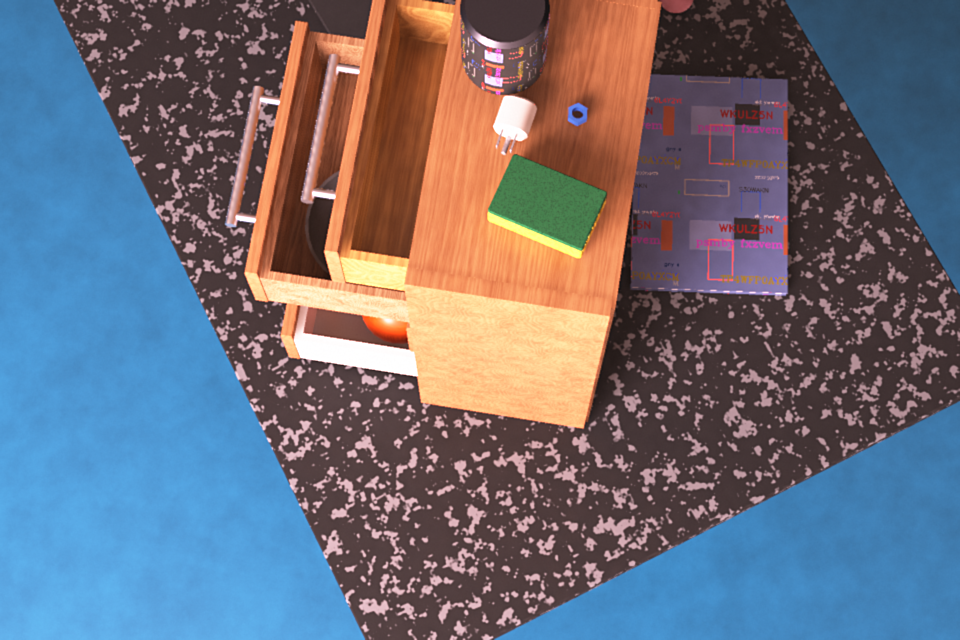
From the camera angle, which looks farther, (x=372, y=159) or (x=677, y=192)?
(x=677, y=192)

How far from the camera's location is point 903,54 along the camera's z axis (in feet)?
9.76

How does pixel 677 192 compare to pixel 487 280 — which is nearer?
pixel 487 280

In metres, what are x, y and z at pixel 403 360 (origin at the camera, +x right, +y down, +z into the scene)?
(-0.080, 0.042, 2.040)

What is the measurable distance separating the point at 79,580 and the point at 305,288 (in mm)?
1105

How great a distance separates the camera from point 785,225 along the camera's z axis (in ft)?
7.04

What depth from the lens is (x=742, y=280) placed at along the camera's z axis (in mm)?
2131

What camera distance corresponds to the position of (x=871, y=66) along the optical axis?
297.0cm

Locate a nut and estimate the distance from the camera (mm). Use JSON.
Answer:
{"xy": [576, 120], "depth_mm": 1690}

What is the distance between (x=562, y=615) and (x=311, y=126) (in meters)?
1.06

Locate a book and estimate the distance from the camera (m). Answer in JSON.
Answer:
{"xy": [711, 187], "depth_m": 2.159}

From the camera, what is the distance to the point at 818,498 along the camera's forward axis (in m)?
2.80

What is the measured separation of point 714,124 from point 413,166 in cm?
50.0

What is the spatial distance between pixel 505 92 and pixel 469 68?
0.04 m

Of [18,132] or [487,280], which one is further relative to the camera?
[18,132]

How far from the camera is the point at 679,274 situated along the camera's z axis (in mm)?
2133

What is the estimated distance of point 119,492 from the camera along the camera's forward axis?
2.80 metres

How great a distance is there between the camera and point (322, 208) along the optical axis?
189.1cm

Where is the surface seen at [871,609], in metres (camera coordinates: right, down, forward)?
(0.552, 0.408, 2.758)
